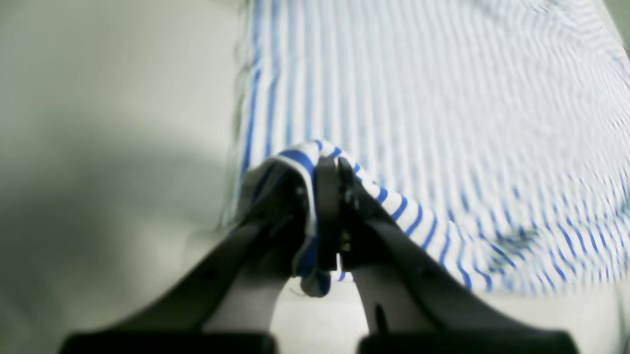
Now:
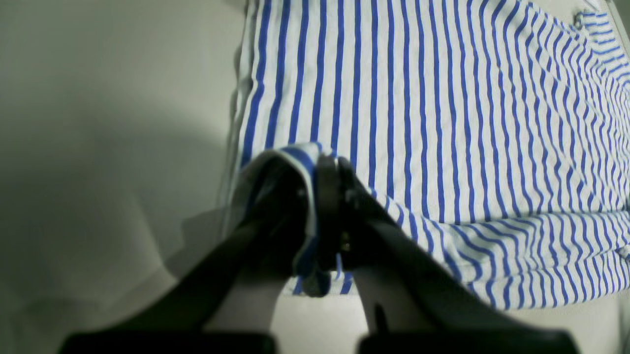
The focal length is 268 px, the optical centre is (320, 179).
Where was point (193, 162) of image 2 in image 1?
[203, 133]
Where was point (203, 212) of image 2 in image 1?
[213, 174]
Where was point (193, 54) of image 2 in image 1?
[198, 48]
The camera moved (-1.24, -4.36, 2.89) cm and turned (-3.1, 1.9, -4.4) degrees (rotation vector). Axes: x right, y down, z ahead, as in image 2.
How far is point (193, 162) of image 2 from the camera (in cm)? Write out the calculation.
In image 1: (203, 133)
Lens distortion: small
Without the rotation = (203, 133) rotated by (3.1, -1.9, 4.4) degrees = (195, 108)
Disparity in y = 108 - 162 = -54 px
Pixels from centre = 108 - 179 = -71 px
Depth = (focal length * move down - pixels from centre * move ahead) / disparity = (268 * (-4.36) - (-71) * 2.89) / (-54) = (-1168.48 - (-205.19)) / (-54) = -963.29 / (-54) = 17.8 cm
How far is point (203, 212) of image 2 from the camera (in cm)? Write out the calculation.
In image 1: (213, 174)
Lens distortion: small
Without the rotation = (213, 174) rotated by (3.1, -1.9, 4.4) degrees = (203, 151)
Disparity in y = 151 - 212 = -61 px
Pixels from centre = 151 - 179 = -28 px
Depth = (focal length * move down - pixels from centre * move ahead) / disparity = (268 * (-4.36) - (-28) * 2.89) / (-61) = (-1168.48 - (-80.92)) / (-61) = -1087.56 / (-61) = 17.8 cm
